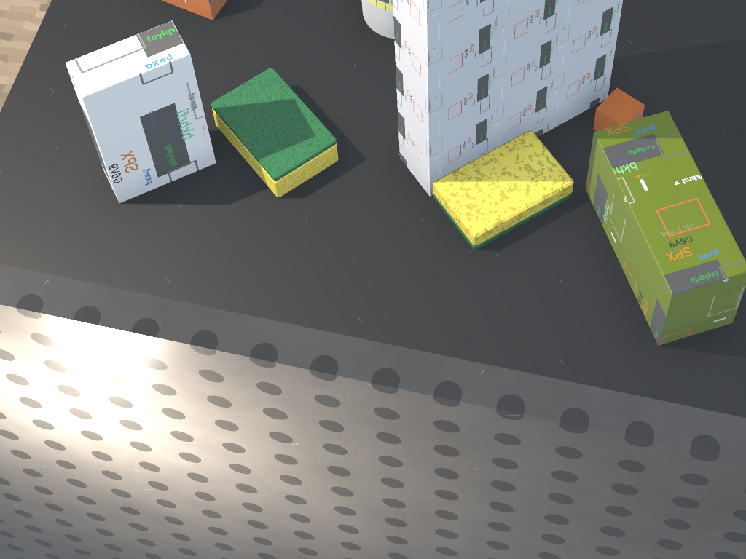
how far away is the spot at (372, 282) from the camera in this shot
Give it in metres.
1.31 meters
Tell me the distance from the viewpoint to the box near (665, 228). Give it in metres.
1.22 meters
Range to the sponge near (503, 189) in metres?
1.32 meters
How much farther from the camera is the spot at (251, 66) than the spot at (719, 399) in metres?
0.20 meters
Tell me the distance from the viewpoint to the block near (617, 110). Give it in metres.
1.35 meters
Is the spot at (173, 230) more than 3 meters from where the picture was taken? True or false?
false
